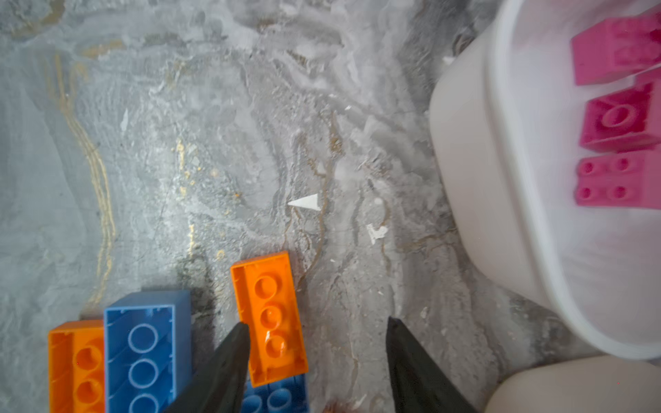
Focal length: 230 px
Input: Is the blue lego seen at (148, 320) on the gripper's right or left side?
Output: left
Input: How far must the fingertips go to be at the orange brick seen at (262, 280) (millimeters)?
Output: 47 millimeters
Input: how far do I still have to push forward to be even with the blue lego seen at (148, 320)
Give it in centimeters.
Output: 1.8 centimeters
